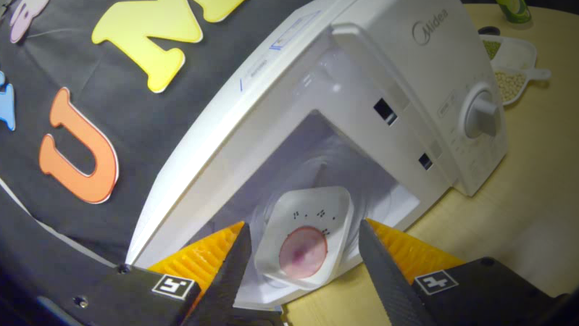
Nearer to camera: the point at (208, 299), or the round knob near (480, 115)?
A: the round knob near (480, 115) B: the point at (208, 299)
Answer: B
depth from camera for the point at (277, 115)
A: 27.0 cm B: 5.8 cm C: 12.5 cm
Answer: C
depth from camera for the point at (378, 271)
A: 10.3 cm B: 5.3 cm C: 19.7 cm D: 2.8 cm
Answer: A
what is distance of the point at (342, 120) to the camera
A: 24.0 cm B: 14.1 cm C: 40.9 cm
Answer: B
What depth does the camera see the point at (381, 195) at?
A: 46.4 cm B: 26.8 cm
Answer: B
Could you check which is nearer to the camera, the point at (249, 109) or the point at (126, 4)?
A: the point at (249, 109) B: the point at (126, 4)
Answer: A
